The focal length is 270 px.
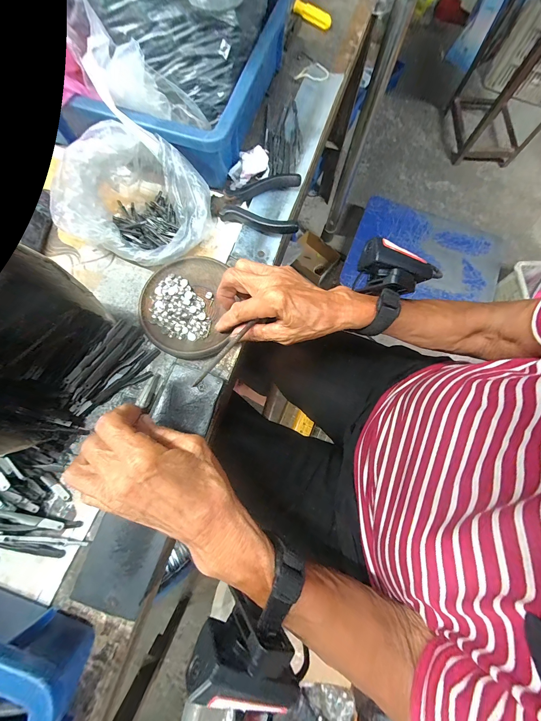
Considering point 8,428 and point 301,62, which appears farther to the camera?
point 301,62

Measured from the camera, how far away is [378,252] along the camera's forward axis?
0.849 ft

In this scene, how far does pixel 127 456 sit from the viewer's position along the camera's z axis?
6.54 inches

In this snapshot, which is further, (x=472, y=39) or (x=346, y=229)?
(x=472, y=39)

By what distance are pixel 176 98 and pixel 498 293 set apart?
1.047 metres

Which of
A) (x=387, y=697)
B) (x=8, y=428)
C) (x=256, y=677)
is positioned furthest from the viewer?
(x=8, y=428)

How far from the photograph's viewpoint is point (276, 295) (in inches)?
9.31

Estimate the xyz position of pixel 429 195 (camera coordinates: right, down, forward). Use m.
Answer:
(0.699, -0.725, 1.190)

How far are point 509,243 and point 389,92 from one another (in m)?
0.901

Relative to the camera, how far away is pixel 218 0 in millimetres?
244

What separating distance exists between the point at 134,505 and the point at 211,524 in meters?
0.050

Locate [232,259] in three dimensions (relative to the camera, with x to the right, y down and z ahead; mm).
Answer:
(-45, -120, 322)

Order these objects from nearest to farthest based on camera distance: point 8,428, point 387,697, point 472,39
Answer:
point 387,697 → point 8,428 → point 472,39

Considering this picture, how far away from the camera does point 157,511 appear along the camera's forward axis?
0.173 m

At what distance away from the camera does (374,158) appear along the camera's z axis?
1216 millimetres

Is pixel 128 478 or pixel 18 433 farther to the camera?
pixel 18 433

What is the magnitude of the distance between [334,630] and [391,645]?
50mm

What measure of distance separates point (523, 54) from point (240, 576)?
2088mm

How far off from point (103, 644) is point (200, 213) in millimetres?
417

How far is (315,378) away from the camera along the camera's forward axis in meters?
0.421

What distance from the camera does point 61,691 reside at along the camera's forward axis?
169mm

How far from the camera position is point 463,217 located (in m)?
1.130

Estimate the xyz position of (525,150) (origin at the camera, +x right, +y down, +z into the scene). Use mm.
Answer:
(1106, -911, 1177)
